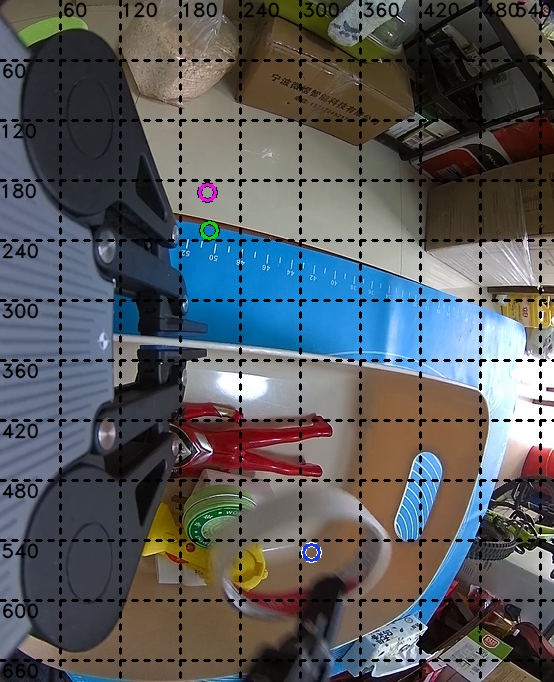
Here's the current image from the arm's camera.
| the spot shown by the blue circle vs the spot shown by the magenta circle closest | spot shown by the blue circle |
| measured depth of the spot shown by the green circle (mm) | 212 |
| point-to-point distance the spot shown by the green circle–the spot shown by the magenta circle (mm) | 508 |
